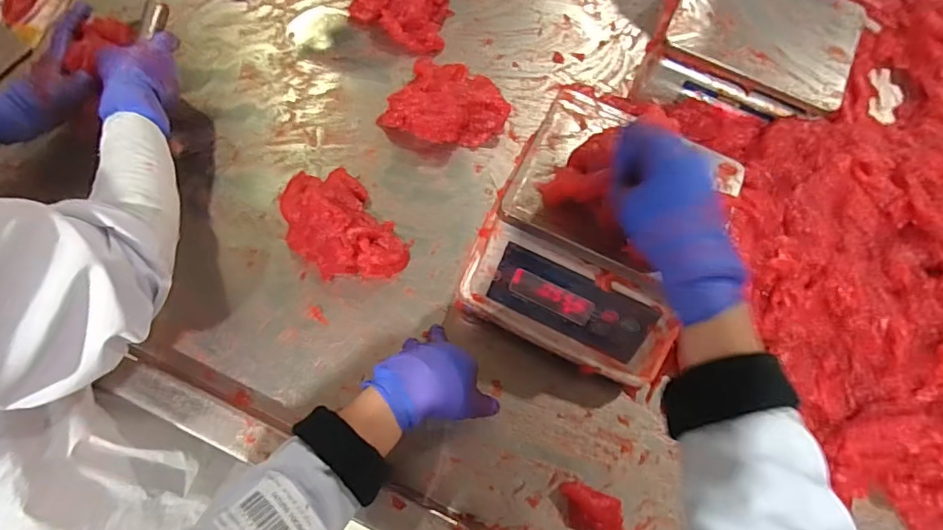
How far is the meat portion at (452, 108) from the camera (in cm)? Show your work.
Edges: (389, 96), (503, 132)
True span ~ 15.9 cm
Apparent span = sqrt((503 - 389)**2 + (132 - 96)**2) = 120 px
Focal length ~ 520 px
Depth = focal length * true span / apparent span = 520 * 15.9 / 120 = 68.9 cm
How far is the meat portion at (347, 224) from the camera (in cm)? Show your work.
Edges: (287, 243), (409, 244)
True span ~ 14.1 cm
Apparent span = sqrt((409 - 287)**2 + (244 - 243)**2) = 122 px
Depth = focal length * true span / apparent span = 520 * 14.1 / 122 = 60.1 cm
